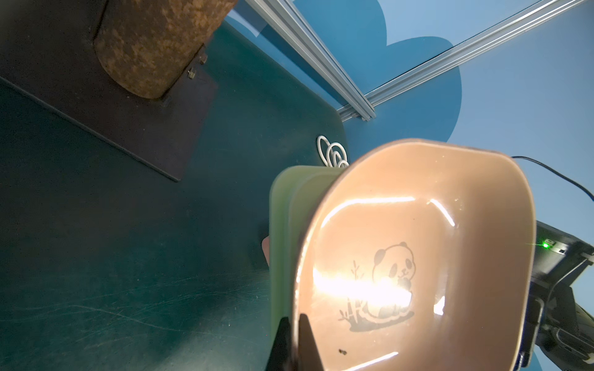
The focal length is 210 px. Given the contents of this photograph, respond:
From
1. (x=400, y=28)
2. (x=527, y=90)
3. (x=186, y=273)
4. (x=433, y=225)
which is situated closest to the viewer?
(x=433, y=225)

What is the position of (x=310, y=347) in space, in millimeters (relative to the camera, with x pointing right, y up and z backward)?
(6, -48, -73)

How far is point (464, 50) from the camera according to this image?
501 mm

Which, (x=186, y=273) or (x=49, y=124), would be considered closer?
(x=49, y=124)

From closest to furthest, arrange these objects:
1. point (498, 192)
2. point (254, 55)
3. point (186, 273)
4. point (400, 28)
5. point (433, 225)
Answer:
point (498, 192) → point (433, 225) → point (186, 273) → point (254, 55) → point (400, 28)

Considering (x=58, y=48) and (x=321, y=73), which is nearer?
(x=58, y=48)

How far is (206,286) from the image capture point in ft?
0.661

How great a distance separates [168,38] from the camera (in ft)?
0.450

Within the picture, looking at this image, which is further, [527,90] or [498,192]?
[527,90]

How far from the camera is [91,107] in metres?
0.154

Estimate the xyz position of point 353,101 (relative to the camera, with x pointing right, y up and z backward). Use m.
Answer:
(0.156, 0.240, -0.543)

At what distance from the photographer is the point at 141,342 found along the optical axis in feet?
0.504

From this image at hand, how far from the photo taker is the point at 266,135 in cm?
32.4

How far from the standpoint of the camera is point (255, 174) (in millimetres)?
286

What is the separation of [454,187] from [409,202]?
29 millimetres

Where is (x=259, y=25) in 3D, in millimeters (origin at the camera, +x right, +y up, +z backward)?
(-53, 253, -322)

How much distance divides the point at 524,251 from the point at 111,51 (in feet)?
1.016

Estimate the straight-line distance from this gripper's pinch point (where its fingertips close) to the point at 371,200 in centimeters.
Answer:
8.2

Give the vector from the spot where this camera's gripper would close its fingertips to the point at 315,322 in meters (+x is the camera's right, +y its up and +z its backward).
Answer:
(0.013, -0.019, -0.032)

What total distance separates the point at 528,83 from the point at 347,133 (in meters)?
0.406

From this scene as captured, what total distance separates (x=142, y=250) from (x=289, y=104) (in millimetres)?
337

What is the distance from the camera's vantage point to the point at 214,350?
19.7cm

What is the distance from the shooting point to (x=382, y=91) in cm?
59.6

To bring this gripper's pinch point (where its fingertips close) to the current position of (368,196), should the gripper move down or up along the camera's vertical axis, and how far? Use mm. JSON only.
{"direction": "up", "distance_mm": 52}

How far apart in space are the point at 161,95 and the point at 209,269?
0.161m

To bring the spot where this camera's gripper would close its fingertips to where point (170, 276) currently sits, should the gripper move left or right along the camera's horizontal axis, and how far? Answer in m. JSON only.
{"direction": "left", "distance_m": 0.105}

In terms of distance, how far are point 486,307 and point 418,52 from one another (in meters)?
0.558
